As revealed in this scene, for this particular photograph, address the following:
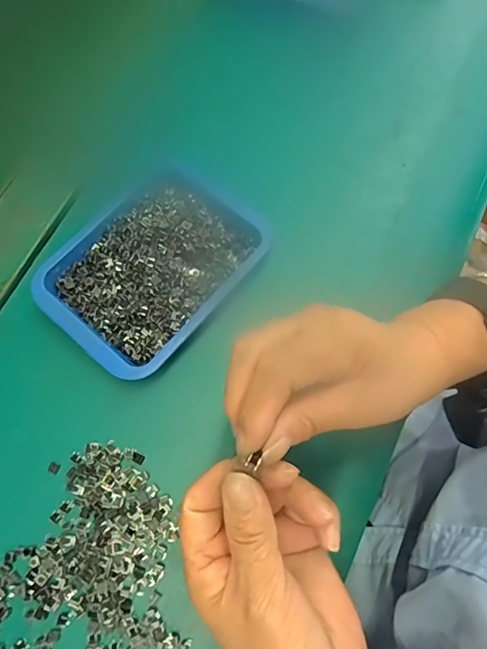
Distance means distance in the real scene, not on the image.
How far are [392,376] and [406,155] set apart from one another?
0.24 m

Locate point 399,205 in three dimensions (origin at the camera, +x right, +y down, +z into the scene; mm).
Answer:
(126, -96, 379)

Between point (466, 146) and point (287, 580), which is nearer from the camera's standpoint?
point (287, 580)

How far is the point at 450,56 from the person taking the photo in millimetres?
423

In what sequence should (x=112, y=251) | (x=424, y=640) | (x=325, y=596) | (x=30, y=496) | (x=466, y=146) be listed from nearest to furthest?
(x=325, y=596), (x=424, y=640), (x=30, y=496), (x=112, y=251), (x=466, y=146)

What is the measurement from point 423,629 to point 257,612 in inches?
5.45

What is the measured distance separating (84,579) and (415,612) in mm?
205

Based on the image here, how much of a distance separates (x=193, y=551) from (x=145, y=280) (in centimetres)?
18.6

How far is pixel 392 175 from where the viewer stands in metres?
0.39

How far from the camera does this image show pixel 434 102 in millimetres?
407

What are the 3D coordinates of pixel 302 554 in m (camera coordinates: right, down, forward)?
(0.031, 0.121, 0.248)

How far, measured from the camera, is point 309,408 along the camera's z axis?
0.717 feet

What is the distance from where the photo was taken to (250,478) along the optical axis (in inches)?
8.43

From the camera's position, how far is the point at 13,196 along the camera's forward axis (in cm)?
38.1

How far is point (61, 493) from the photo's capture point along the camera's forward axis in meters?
0.31

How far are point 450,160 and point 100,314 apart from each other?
0.31 m

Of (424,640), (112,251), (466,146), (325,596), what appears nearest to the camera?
(325,596)

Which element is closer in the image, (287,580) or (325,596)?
(287,580)

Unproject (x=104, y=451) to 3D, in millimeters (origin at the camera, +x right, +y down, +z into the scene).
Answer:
(-94, 86, 320)

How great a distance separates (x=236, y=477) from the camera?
21.4 centimetres

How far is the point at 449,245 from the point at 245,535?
0.27m

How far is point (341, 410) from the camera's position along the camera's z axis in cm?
22.6

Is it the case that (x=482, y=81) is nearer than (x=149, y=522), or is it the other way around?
(x=149, y=522)
